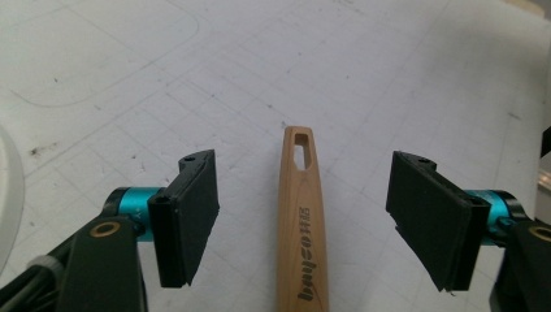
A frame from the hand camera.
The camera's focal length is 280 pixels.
farther of the spot at 204,165 and the spot at 216,280	the spot at 216,280
viewer distance to the handle at 302,215	13.1 cm
the spot at 433,118 observed depth	21.7 cm
the spot at 507,216 or the spot at 259,174 farther away	the spot at 259,174
lens-to-spot at 354,251 distance	15.0 cm
lens-to-spot at 333,198 distance	16.6 cm
